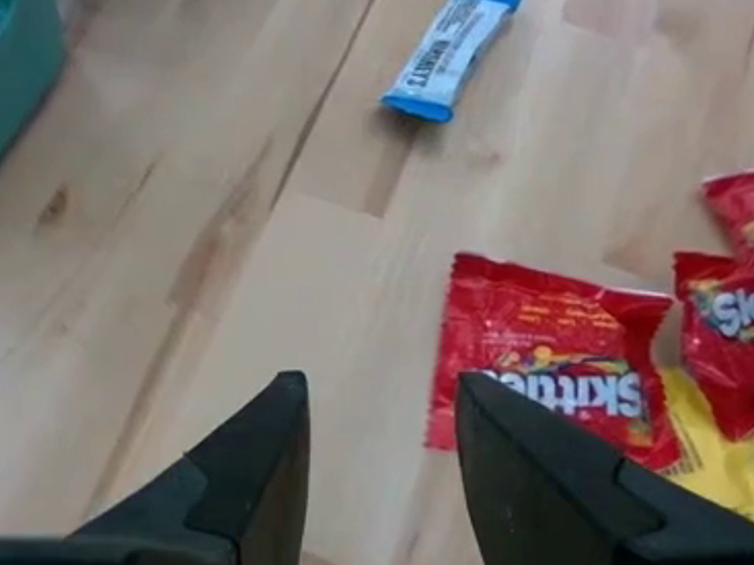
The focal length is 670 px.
Q: Will a move to the left bring the gripper farther from the yellow packet?
A: Yes
Q: To reach the red wrapper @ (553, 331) in this image, which way should the yellow packet go vertically?
A: Up
Q: Horizontally in the photo, is the path from the red wrapper to the yellow packet to the right or to the left?
A: Right
